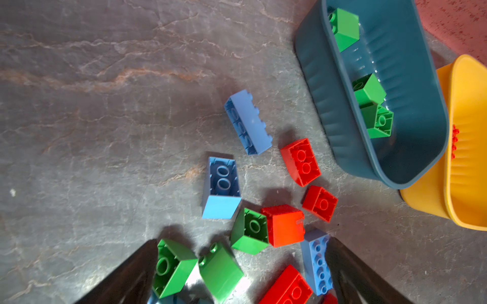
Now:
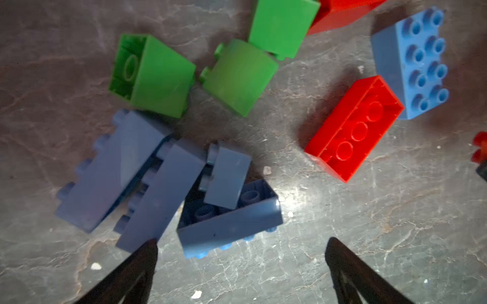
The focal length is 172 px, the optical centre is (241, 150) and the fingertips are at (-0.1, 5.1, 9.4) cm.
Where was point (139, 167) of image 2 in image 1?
out of view
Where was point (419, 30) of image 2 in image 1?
[320, 249]
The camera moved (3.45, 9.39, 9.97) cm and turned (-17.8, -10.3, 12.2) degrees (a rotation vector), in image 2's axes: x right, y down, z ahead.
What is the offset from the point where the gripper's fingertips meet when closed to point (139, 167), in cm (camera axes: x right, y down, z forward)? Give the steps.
Same point in image 1: out of view, so can't triangulate
Estimated depth ≈ 8.9 cm
Right of the camera = (x − centre x) × depth ÷ focal length = (139 − 241) × 8.9 ÷ 172 = -5.3 cm
Down from the camera = (y − centre y) × depth ÷ focal length = (167 − 150) × 8.9 ÷ 172 = 0.9 cm
Offset = (right, down, depth) − fingertips = (-5.3, 0.9, 8.9) − (-0.1, 5.1, 9.4) = (-5.2, -4.2, -0.5) cm
Would the fingertips close on that exact spot? no
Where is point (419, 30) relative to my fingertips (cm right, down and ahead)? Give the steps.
Same point in image 1: (320, 249)
Lens distortion: small, but non-square pixels can throw off triangulation
Estimated depth ≈ 11.2 cm
Right of the camera ≈ 11.7 cm
Down from the camera ≈ -7.4 cm
Offset = (right, down, depth) − fingertips = (11.7, -7.4, 11.2) − (-0.1, 5.1, 9.4) = (11.8, -12.5, 1.8) cm
Would the fingertips close on that exact spot? no
